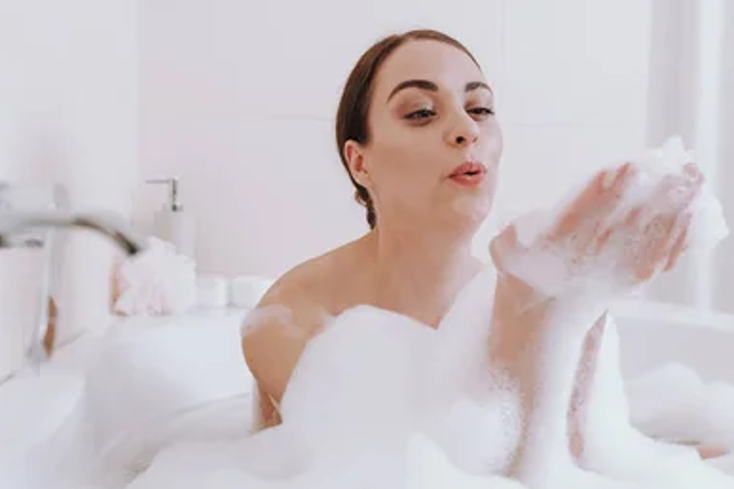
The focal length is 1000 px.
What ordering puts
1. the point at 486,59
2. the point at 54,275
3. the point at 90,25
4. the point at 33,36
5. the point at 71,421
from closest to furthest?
the point at 54,275 → the point at 71,421 → the point at 33,36 → the point at 90,25 → the point at 486,59

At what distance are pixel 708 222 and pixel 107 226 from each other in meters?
0.58

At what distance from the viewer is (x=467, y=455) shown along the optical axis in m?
1.09

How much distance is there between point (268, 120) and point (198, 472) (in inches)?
42.4

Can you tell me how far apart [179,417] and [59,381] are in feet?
1.14

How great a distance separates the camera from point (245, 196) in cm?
211

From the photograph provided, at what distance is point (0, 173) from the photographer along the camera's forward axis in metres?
1.20

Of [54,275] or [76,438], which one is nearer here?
[54,275]

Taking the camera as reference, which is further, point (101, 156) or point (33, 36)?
point (101, 156)

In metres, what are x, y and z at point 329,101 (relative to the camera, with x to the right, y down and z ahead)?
(-0.08, -0.30, 2.10)

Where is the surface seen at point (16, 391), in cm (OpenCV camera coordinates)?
(-38, 16, 112)

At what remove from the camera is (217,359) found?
66.2 inches

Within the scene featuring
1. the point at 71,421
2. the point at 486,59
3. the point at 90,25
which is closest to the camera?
the point at 71,421

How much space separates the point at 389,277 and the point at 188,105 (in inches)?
35.8

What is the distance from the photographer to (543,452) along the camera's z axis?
1.09 metres

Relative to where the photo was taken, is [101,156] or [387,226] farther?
[101,156]

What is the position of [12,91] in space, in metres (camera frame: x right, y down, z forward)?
(-0.42, -0.18, 1.23)

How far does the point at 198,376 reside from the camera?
5.32ft

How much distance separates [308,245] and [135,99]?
17.9 inches

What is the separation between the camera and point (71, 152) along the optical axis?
1.52 metres

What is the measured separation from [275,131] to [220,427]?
2.66ft

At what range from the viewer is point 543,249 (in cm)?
98

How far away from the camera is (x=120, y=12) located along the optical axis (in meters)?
1.92
